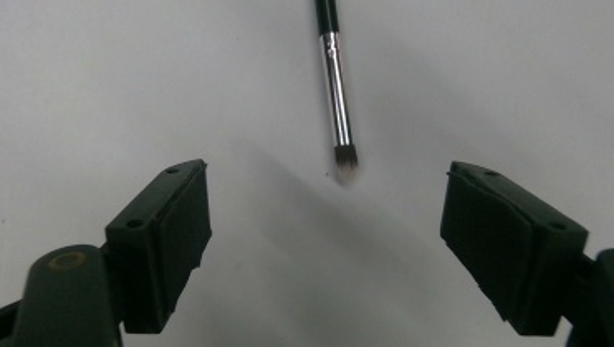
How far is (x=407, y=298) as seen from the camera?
0.139 meters

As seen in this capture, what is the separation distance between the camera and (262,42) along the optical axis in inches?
5.31

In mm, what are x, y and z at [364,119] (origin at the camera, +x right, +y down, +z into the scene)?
(22, -21, 138)

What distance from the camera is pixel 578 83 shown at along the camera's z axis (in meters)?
0.146

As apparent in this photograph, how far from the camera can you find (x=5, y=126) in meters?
0.126

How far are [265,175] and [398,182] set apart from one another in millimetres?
51

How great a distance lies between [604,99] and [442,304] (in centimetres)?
10.5

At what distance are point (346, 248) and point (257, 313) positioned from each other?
0.041 meters

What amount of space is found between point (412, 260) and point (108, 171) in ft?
0.390

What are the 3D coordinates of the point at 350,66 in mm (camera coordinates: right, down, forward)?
(16, -41, 138)

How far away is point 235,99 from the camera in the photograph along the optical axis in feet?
0.439

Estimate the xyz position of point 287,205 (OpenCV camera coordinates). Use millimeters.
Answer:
(-7, 12, 135)

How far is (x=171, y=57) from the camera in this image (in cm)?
13.2

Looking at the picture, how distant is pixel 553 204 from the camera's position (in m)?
0.144

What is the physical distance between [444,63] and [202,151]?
9.9cm

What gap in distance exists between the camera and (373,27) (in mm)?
139

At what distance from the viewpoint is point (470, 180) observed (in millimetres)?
86

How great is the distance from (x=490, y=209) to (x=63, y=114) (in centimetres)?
14.1
